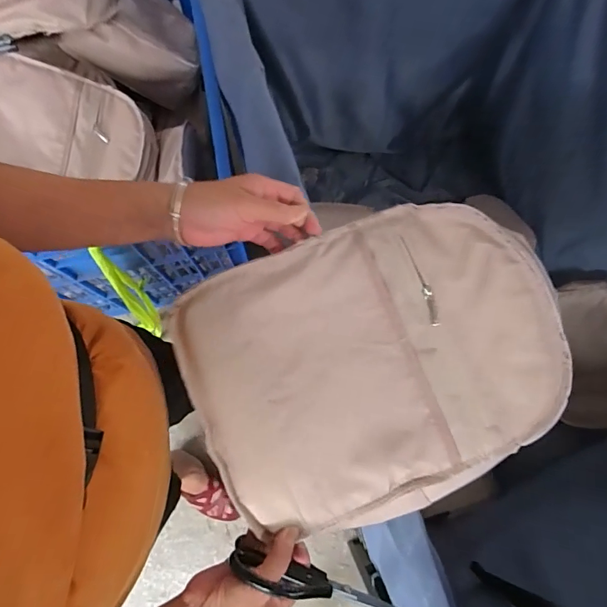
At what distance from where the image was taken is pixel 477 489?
40.68 inches

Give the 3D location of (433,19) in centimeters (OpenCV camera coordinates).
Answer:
(30.2, -66.3, 96.3)

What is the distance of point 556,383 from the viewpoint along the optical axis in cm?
36.9

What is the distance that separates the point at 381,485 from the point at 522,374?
0.173m

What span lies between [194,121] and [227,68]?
278 mm

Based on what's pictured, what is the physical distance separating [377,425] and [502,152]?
1.197m

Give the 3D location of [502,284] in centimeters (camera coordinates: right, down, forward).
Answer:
(19.0, -1.9, 39.2)

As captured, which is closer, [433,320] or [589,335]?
[433,320]

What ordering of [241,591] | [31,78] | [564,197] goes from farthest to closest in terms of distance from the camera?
1. [564,197]
2. [31,78]
3. [241,591]

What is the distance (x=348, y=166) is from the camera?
1.412 meters

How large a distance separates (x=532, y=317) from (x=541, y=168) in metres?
1.070

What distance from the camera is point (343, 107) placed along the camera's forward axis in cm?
111.3

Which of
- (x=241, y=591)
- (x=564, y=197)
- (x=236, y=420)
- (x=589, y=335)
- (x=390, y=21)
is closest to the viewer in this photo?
(x=241, y=591)

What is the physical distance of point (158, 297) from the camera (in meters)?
1.156

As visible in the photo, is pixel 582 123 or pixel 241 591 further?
pixel 582 123

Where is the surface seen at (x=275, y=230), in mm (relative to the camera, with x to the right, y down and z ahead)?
(-30, -79, 444)

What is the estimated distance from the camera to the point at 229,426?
1.402ft

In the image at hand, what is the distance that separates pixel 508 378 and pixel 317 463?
206 millimetres

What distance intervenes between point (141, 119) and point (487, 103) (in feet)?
3.352

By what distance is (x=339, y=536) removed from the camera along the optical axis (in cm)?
110.0

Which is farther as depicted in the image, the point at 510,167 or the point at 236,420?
the point at 510,167

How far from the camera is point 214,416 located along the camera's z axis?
429mm

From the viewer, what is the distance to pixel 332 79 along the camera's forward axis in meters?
1.032
